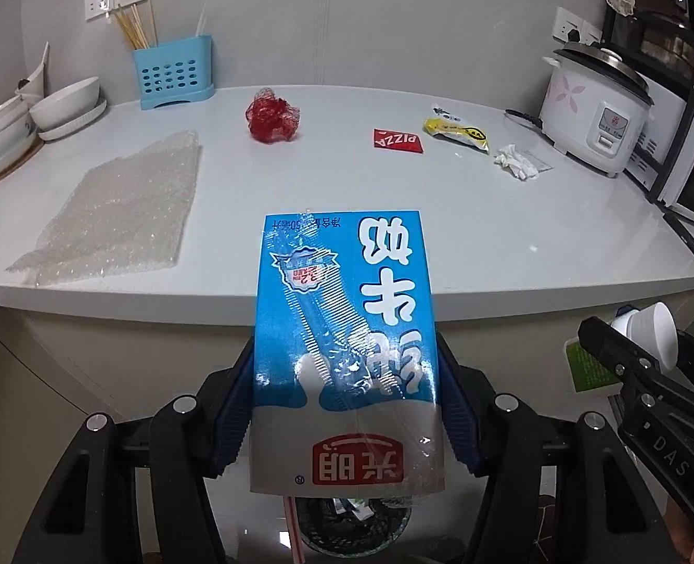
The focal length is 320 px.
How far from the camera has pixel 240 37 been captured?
1.539 feet

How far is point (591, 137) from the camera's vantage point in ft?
1.365

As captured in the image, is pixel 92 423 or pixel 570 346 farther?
pixel 570 346

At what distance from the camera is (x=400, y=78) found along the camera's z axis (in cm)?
56.9

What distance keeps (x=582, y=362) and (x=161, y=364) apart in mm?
394

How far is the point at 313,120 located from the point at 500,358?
0.423 meters

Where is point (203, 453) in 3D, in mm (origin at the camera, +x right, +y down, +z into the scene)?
(-35, 42, 64)

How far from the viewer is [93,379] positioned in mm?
361

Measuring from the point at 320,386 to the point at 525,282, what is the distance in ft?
0.713

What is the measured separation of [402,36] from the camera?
496 mm

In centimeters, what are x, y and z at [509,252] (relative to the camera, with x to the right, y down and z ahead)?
(14.9, -2.6, 26.7)

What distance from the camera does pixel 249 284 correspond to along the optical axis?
0.714 feet

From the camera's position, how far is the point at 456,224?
28.6 centimetres

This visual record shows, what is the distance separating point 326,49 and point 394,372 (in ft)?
2.107

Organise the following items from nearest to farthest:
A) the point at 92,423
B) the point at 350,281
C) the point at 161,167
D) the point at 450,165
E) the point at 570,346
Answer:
the point at 92,423, the point at 350,281, the point at 570,346, the point at 161,167, the point at 450,165

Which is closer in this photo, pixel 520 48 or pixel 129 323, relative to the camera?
pixel 129 323

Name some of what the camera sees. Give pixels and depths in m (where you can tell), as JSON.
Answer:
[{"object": "black mesh bin", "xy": [352, 523]}, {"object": "red mesh ball", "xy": [272, 114]}, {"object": "yellow wrapper", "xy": [457, 132], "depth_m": 0.405}, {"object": "red pizza packet", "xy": [398, 140], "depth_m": 0.393}]

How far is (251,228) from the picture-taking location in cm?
25.6
